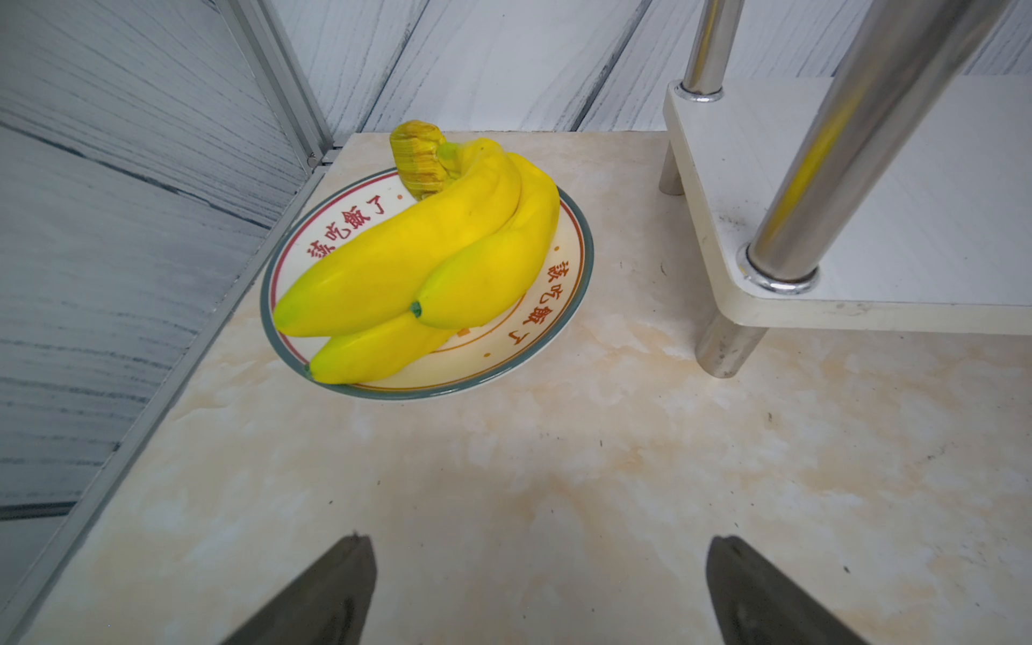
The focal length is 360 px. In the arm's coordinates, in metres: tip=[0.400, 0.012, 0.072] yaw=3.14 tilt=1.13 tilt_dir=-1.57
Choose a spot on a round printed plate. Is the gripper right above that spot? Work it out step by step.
Round printed plate: at (481, 352)
Going straight down, the gripper lands at: (532, 580)
Offset right in the picture ≈ -0.025 m
Offset up in the picture ≈ 0.094 m
Picture right, in the arm's axes = (cos(yaw), sin(yaw)) = (cos(3.14), sin(3.14)) = (-1.000, 0.002)
Picture up, in the arm's axes = (-sin(yaw), cos(yaw)) = (-0.002, -1.000)
Move = offset right * picture right + offset up * picture up = -0.025 * (-1.000, 0.002) + 0.094 * (-0.002, -1.000) = (0.025, -0.094) m
Goal = tip + move = (0.400, 0.012) + (0.025, -0.094) = (0.425, -0.082) m
Length of the move = sqrt(0.025^2 + (-0.094)^2) = 0.097 m
Lined up (within 0.02 m)? 0.097 >= 0.02, so no
